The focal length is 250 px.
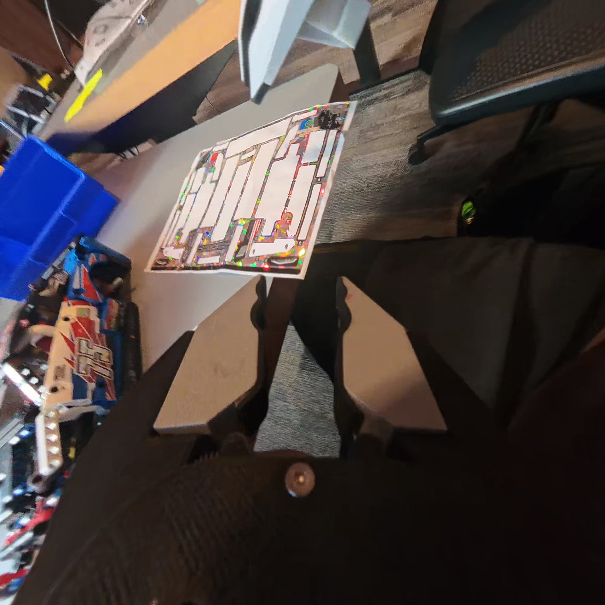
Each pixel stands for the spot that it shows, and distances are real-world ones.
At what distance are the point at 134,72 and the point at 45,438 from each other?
1.267 ft

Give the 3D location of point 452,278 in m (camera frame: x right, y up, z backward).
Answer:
(0.121, 0.019, -0.205)

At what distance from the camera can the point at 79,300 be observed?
0.224m

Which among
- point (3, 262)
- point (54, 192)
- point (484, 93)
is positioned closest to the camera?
point (484, 93)

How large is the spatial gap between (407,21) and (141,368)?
74.72 inches

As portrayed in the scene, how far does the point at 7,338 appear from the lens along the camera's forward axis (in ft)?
0.607

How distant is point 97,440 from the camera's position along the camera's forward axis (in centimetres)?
6.0

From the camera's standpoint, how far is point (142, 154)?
16.75 inches

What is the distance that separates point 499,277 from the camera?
189 mm

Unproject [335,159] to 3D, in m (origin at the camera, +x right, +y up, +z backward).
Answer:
(0.025, 0.107, -0.191)

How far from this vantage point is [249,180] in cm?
23.2

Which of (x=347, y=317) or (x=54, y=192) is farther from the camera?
(x=54, y=192)

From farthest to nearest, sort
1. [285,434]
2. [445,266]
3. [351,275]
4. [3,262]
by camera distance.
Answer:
[285,434]
[3,262]
[351,275]
[445,266]

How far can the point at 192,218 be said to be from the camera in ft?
0.857

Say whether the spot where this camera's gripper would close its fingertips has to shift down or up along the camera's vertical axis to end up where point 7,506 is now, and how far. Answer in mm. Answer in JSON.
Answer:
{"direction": "down", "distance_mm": 139}

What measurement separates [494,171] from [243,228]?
22.04 inches

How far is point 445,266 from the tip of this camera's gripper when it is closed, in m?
0.137

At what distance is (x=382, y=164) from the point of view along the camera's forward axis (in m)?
1.038

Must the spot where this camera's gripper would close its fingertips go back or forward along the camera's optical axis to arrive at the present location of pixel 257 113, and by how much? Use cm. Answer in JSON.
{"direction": "forward", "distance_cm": 12.2}

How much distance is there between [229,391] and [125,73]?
0.426 meters

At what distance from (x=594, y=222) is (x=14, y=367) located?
2.032 ft

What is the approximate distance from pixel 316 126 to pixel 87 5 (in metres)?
0.816

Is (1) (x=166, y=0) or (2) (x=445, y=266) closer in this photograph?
(2) (x=445, y=266)

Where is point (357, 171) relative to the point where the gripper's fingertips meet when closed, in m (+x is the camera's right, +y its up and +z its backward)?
(0.235, 0.547, -0.939)

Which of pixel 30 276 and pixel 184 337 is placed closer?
pixel 184 337

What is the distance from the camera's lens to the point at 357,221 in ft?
3.283

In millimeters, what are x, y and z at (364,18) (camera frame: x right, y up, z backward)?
(36, 163, -145)
